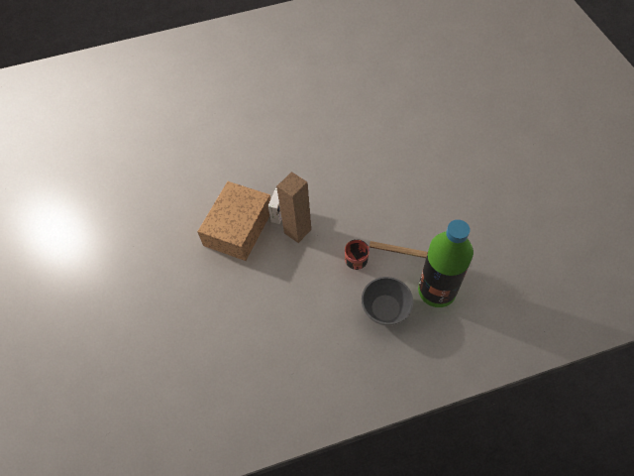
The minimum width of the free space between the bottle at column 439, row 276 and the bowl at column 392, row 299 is 0.021m.
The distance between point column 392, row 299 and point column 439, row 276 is 0.116m.
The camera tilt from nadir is 31 degrees.
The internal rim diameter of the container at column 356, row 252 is 0.039m.
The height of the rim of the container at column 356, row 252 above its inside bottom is 0.030m.
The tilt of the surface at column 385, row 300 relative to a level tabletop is 1 degree.
